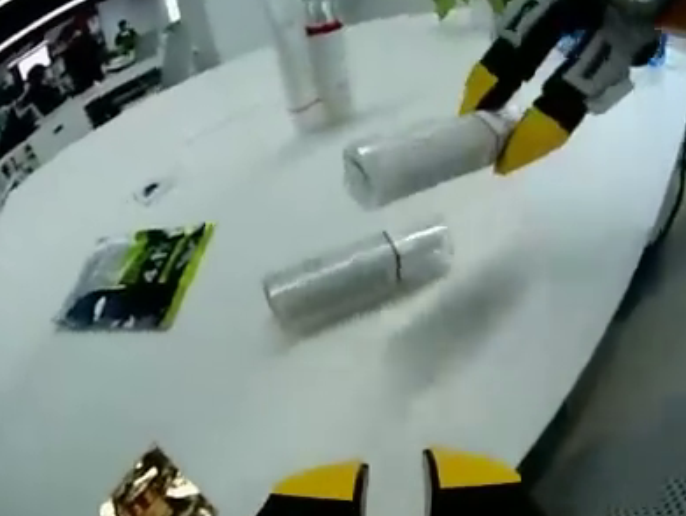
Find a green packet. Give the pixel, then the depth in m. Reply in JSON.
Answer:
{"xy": [139, 276], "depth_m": 0.292}

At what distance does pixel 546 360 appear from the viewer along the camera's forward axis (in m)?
0.180

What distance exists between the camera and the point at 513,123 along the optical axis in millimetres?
187

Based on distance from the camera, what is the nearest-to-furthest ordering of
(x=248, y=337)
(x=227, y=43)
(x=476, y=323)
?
(x=476, y=323), (x=248, y=337), (x=227, y=43)

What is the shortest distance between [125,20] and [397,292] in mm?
5269

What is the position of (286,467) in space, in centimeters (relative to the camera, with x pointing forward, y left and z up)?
(16.4, 3.1, -10.4)

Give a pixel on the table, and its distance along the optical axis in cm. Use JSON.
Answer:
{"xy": [257, 387], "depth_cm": 20.2}

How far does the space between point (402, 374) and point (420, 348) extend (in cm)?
1.9

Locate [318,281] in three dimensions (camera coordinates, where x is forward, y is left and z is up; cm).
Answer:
(21.4, 1.4, -1.3)

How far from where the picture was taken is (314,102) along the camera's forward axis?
42.7 centimetres

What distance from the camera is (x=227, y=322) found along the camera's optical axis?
242 millimetres

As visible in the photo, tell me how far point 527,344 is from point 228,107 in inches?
24.05

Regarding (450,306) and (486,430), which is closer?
(486,430)

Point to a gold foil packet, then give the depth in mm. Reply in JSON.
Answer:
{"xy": [148, 502], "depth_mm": 153}

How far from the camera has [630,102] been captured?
1.452ft

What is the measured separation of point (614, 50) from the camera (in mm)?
129

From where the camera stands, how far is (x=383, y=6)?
2.446 m

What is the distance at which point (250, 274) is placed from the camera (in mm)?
271

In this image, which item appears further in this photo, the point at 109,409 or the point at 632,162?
the point at 632,162

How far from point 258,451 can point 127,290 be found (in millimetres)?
193
